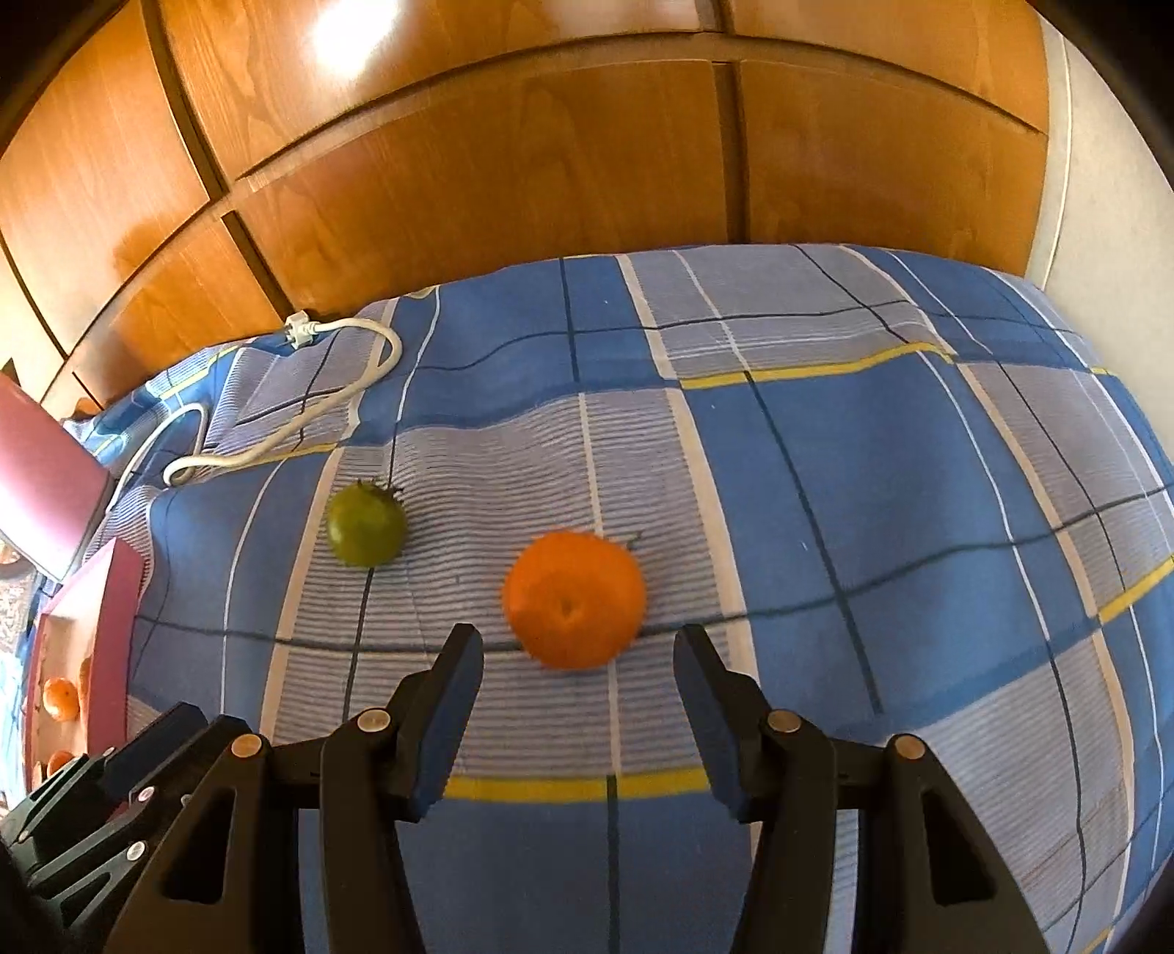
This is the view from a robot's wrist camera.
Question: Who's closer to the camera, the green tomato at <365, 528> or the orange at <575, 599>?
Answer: The orange, I think.

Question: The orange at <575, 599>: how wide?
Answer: About 1.5 inches.

